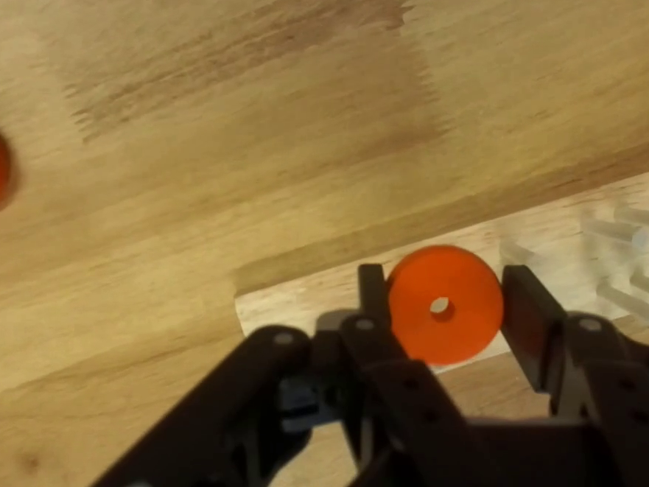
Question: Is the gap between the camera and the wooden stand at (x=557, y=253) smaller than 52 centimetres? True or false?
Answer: True

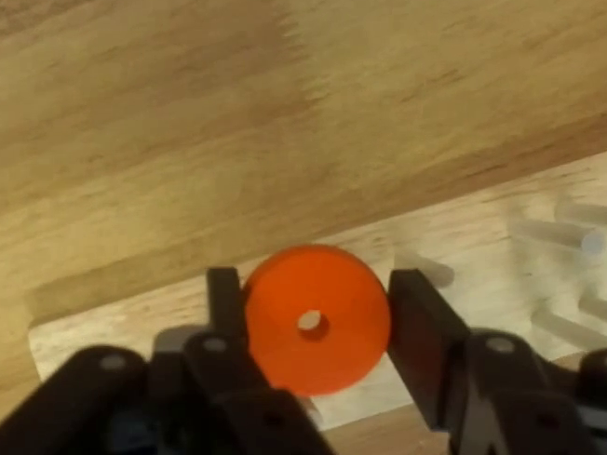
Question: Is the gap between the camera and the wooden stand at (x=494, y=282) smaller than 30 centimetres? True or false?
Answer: True

